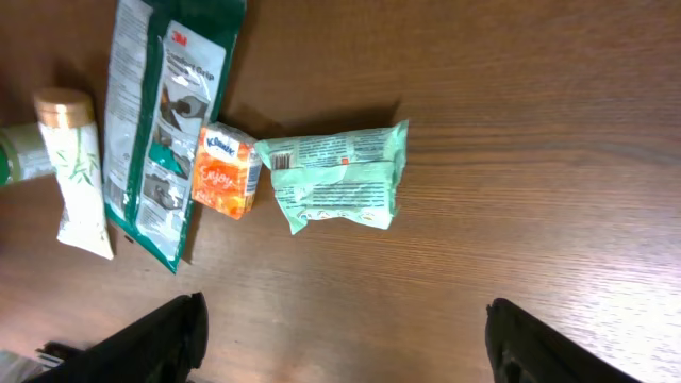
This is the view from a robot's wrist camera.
Is it the case that pixel (111, 164) lies farther from the camera than pixel (604, 135)?
Yes
Can you tell how far pixel (583, 128) is from the camera?
The depth of pixel (583, 128) is 0.215 m.
Pixel (389, 316) or pixel (108, 193): which one is farther away from the camera?
Looking at pixel (389, 316) and pixel (108, 193), the one further back is pixel (108, 193).
Distance of pixel (583, 128) relative to pixel (270, 336)?
Pixel (270, 336) and pixel (583, 128) sit about 0.349 m from each other.
